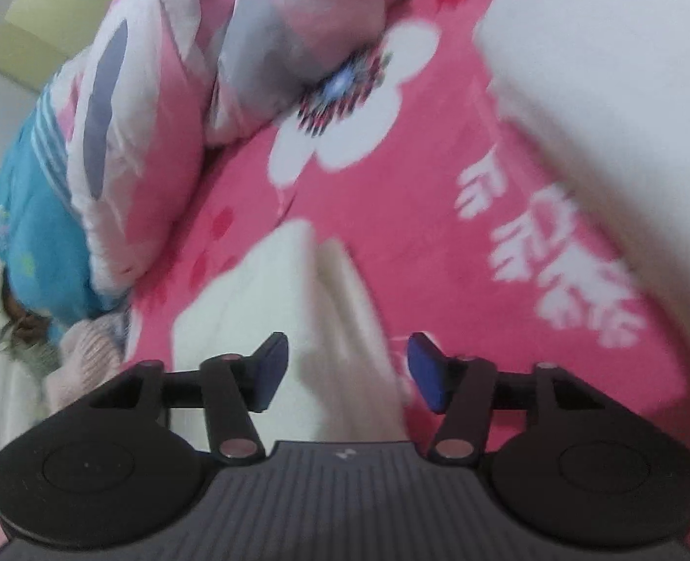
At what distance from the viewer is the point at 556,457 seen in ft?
0.173

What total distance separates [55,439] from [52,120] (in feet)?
2.300

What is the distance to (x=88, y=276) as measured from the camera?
557mm

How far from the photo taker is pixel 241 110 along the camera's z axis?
1.167 ft

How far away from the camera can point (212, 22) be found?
349 millimetres

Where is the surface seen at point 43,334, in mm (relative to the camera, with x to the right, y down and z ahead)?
(-772, 150, 706)

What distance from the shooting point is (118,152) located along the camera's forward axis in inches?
14.81

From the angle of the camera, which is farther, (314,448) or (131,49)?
(131,49)

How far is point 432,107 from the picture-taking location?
0.688 ft

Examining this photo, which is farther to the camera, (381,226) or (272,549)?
(381,226)

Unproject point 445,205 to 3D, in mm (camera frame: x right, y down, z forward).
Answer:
(51, -37, 179)

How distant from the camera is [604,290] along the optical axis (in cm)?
11.2

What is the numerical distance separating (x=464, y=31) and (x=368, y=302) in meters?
0.205

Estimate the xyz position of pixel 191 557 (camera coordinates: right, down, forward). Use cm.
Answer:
(-2.0, 3.7, 3.6)

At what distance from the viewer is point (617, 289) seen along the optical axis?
0.356 ft

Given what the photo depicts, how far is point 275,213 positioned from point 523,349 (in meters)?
0.225

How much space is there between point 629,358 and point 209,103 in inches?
18.83

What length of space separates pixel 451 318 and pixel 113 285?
53.9 cm

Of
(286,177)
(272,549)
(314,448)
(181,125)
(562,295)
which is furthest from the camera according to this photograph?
(181,125)

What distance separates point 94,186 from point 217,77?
0.693 feet

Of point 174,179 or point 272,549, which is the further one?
point 174,179

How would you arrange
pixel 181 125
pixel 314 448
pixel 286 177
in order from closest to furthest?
pixel 314 448 → pixel 286 177 → pixel 181 125

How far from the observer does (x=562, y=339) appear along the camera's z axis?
0.390ft
